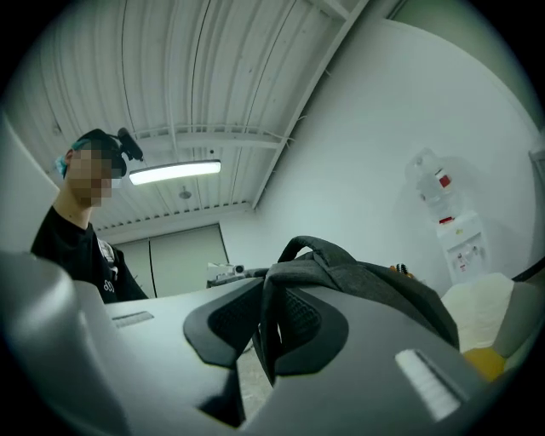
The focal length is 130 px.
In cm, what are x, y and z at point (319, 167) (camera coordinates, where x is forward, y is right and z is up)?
(149.5, 58.3, 60.5)

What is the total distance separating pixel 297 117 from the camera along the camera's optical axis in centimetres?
144.7

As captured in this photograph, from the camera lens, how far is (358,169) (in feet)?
3.59

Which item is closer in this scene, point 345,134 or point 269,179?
point 345,134

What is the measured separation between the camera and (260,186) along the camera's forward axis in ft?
8.65

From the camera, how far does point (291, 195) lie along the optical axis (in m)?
2.07

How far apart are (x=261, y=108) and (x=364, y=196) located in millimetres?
1600

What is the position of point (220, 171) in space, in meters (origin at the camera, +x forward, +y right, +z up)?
(2.062, -0.918, 0.763)

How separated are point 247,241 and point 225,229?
587 mm

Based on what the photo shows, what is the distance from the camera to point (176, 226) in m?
2.42

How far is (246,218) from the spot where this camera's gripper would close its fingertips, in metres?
3.13

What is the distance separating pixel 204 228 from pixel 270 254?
1.65 metres

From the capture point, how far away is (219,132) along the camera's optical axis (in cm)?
143.2

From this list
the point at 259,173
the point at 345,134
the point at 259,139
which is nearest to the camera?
the point at 345,134

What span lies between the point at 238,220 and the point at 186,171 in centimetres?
186.6

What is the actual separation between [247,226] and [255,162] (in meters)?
1.53

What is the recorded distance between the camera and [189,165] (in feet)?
4.26

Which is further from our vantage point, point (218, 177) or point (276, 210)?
point (276, 210)

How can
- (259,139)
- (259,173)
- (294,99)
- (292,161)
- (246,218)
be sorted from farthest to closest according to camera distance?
(246,218)
(259,173)
(292,161)
(259,139)
(294,99)

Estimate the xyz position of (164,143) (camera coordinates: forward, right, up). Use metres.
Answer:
(1.089, -1.242, 0.827)

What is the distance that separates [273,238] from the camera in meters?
2.84

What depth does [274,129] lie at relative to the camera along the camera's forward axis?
1714 mm

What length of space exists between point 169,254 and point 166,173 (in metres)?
1.96

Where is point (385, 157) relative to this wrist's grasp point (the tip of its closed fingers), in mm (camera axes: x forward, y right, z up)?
(739, 982, 555)

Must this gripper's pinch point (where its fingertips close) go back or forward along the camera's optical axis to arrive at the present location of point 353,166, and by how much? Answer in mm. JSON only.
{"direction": "forward", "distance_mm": 1019}

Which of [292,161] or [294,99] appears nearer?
[294,99]

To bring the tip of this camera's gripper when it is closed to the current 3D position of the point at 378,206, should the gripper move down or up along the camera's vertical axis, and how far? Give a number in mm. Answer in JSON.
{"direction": "up", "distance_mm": 137}
